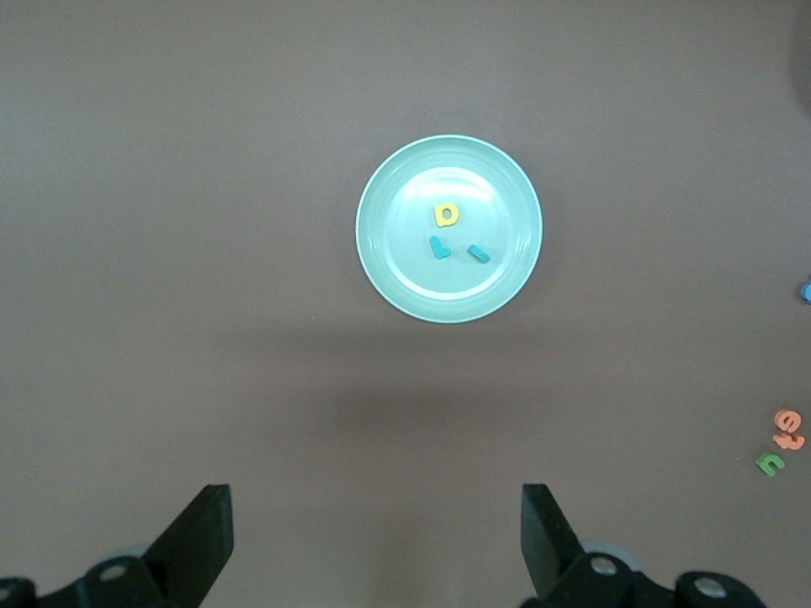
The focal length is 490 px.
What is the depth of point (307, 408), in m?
0.588
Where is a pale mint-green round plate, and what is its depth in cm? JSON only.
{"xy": [446, 284], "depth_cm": 54.9}
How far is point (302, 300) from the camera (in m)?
0.565
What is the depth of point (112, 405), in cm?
59.4
